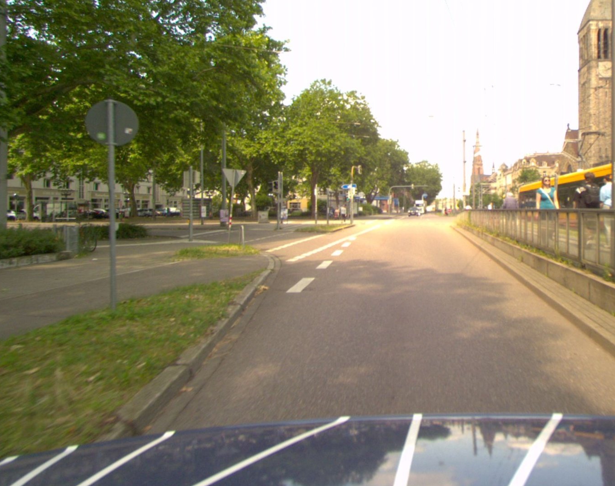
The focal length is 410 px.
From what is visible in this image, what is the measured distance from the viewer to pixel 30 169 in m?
51.5

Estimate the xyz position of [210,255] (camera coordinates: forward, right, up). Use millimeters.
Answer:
(14537, -2818, -344)

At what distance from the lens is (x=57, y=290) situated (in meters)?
9.26

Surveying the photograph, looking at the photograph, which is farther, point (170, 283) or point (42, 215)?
point (42, 215)

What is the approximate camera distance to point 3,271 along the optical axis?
1152 cm

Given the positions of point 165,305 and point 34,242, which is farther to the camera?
point 34,242

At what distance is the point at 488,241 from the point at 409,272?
5.54m

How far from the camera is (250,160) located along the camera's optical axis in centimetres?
5095

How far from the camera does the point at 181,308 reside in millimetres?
7217

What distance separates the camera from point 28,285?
32.1 ft

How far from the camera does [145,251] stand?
656 inches

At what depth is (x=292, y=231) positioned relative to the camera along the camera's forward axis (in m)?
27.7

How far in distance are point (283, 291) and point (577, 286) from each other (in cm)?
542

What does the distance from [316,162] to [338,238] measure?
36.7 metres

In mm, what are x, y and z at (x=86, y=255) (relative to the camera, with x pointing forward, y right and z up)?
(14620, -6220, -301)

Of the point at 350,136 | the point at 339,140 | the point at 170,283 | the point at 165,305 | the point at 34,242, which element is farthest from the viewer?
the point at 350,136

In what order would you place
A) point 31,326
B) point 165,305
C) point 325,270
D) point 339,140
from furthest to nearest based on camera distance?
1. point 339,140
2. point 325,270
3. point 165,305
4. point 31,326

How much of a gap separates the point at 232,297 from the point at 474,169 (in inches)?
677

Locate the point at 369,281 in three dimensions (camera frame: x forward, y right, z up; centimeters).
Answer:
(905, 141, -84)

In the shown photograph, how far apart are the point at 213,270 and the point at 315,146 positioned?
39.1m

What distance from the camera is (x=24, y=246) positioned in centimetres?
1198

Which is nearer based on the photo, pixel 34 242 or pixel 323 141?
pixel 34 242

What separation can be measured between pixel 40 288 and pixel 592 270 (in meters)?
9.80
